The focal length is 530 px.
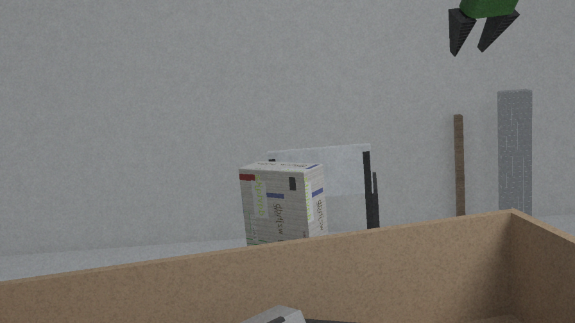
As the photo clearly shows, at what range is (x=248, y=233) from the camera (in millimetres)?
628

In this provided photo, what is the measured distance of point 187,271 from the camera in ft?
1.697

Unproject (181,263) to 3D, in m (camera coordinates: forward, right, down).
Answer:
(0.515, -0.103, 0.099)

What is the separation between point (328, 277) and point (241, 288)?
8.8 centimetres

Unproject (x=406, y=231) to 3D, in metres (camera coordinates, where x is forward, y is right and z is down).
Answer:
(0.547, 0.122, 0.072)

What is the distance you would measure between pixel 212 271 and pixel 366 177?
166.9 cm

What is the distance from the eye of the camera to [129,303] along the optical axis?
1.685ft

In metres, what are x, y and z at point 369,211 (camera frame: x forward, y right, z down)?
(2.171, 0.334, 0.206)

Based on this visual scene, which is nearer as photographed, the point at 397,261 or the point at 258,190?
the point at 397,261

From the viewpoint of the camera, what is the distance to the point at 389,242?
0.546 m

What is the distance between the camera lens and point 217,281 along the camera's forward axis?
1.719 feet

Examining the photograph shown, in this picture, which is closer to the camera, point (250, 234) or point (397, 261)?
point (397, 261)

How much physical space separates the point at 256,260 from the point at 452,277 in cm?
21.1

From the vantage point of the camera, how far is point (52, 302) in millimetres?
502

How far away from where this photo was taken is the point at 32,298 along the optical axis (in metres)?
0.498

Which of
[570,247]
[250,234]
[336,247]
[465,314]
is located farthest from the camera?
[250,234]

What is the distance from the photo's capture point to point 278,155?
7.053 ft

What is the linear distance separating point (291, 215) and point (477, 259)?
20.4 cm

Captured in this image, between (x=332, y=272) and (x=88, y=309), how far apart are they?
0.787ft

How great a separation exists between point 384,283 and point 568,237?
179 millimetres

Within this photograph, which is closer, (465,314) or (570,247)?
(570,247)

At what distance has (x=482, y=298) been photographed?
57.6cm

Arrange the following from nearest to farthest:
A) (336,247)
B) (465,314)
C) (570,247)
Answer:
(570,247) < (336,247) < (465,314)
